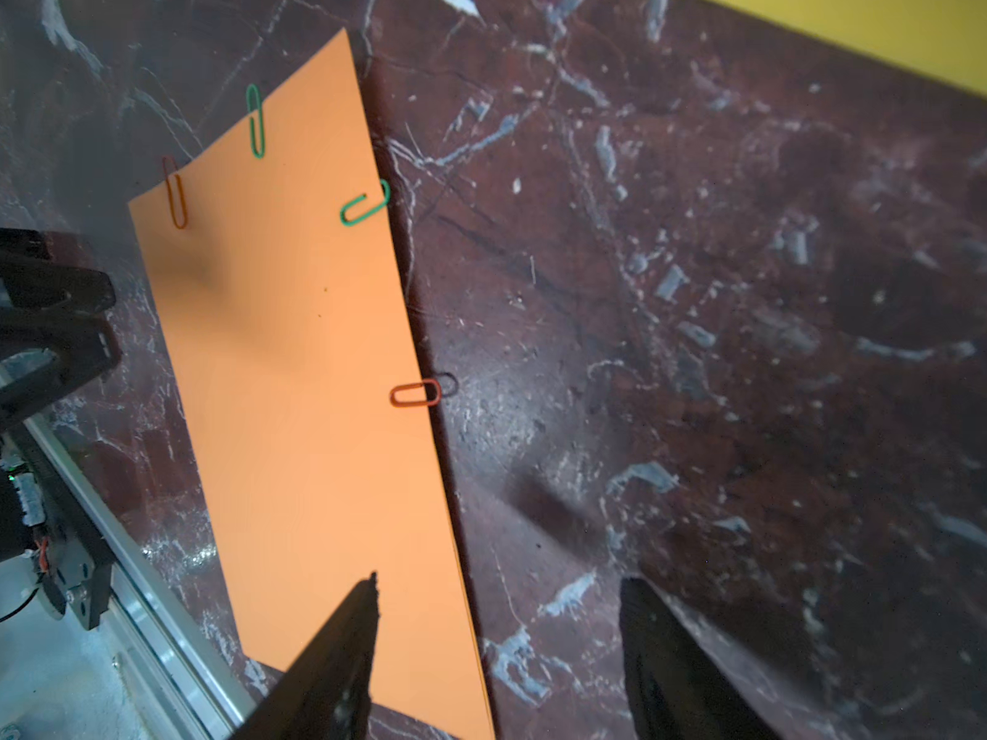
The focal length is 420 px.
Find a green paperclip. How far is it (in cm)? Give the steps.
Pixel: (250, 90)
Edge pixels: (252, 84), (260, 158)
Span in the image = √((260 − 252)² + (158 − 84)²) = 74 px
True span ≈ 2.5 cm
Depth = focal length × true span / span in the image = 420 × 2.5 / 74 = 14.2 cm
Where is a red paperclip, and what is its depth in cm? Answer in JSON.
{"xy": [427, 381], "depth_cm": 12.7}
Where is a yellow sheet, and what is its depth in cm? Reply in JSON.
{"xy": [978, 39], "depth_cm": 6.6}
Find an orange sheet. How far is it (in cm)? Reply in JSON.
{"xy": [275, 286], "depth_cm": 15.4}
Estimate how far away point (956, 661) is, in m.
0.08
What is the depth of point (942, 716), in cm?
8.1
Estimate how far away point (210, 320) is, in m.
0.18
